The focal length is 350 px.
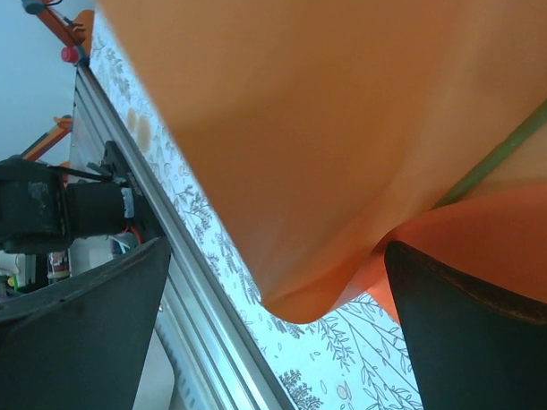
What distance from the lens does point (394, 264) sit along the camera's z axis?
0.139 m

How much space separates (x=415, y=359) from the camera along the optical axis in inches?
4.59

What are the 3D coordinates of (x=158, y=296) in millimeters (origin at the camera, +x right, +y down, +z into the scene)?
(-45, 36, 137)

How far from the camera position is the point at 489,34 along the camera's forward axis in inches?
4.94

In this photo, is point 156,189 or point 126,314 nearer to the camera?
point 126,314

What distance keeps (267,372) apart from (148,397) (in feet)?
0.592

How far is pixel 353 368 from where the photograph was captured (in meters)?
0.190

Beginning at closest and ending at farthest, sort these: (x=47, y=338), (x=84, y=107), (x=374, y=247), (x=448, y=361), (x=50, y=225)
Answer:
1. (x=47, y=338)
2. (x=448, y=361)
3. (x=374, y=247)
4. (x=50, y=225)
5. (x=84, y=107)

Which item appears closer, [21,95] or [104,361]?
[104,361]

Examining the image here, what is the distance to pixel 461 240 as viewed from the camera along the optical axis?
138mm

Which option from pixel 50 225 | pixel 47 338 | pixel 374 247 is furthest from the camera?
pixel 50 225

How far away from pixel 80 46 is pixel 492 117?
63.6 cm

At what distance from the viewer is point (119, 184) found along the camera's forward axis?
0.413m

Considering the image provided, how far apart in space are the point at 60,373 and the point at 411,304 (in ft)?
0.342

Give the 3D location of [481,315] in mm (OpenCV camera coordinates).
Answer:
(47, 25, 79)

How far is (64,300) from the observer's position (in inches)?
3.27

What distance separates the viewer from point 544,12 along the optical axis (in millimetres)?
113

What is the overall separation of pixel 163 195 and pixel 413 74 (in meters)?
0.280

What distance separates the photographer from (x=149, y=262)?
129 mm

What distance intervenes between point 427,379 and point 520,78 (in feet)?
0.349

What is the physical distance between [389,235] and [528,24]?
0.299 feet

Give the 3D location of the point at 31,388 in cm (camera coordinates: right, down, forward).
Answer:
(-4.8, 3.7, 7.1)

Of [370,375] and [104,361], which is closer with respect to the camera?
[104,361]
